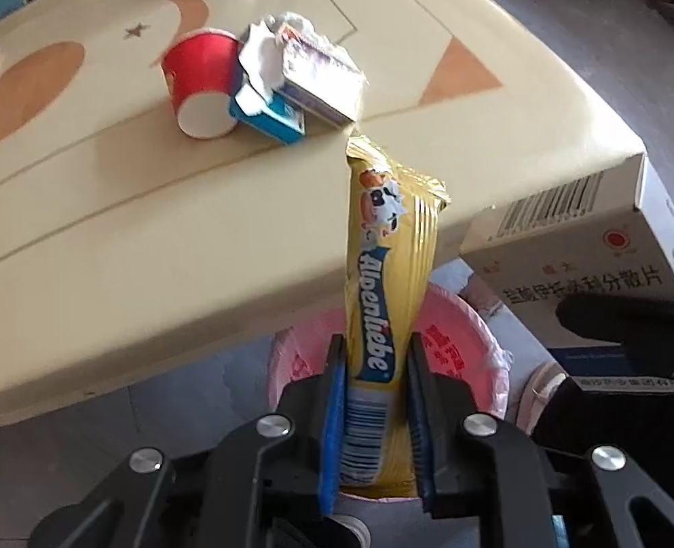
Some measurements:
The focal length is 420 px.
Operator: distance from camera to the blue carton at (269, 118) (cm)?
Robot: 29.6 centimeters
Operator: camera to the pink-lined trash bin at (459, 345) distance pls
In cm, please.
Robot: 51.1 centimeters
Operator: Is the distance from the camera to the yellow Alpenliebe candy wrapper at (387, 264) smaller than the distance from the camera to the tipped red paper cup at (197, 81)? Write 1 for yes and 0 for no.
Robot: 1
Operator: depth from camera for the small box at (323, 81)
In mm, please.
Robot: 308 millimeters
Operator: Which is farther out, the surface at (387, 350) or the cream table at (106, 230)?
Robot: the cream table at (106, 230)
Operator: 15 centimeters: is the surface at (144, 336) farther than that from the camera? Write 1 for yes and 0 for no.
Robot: 1
